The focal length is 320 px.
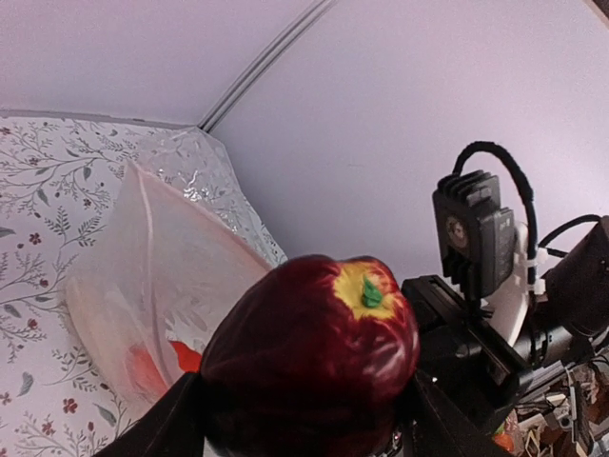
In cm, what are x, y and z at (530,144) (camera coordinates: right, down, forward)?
(46.6, -16.3, 53.5)

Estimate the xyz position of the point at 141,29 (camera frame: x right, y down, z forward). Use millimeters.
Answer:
(-275, -334, 443)

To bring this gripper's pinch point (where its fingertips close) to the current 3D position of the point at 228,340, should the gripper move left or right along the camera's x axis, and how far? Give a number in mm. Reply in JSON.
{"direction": "left", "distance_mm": 19}

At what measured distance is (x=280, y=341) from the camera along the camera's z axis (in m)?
0.07

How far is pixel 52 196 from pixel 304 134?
0.55 metres

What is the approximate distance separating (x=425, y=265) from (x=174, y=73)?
0.67m

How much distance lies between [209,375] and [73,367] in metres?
0.30

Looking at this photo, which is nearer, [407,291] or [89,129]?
[407,291]

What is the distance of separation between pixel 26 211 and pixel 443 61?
0.78m

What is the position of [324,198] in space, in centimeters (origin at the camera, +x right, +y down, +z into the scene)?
(5.1, -5.9, 73.6)

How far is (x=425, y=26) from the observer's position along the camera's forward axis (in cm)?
58.6

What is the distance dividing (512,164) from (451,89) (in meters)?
0.56

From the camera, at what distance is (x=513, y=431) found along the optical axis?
639mm

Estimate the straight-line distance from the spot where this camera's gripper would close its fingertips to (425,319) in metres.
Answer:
0.09

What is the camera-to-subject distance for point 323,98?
0.71 m

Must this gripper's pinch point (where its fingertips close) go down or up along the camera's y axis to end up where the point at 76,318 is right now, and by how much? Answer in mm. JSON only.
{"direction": "down", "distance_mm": 51}

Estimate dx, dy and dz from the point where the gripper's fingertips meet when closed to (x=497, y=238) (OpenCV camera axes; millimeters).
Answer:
(79, -46, 22)

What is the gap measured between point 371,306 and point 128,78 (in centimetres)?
63.5

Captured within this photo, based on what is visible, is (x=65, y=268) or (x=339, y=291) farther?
(x=65, y=268)

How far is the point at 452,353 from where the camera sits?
13.4 centimetres

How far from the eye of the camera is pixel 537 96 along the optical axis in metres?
0.51

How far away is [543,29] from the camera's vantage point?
0.47 m

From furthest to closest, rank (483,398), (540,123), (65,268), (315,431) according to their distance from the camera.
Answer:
(540,123) → (65,268) → (483,398) → (315,431)

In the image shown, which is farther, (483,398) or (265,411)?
(483,398)

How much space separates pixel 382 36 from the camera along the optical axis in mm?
630

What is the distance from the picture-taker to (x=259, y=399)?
7.1 cm

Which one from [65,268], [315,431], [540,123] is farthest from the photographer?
[540,123]
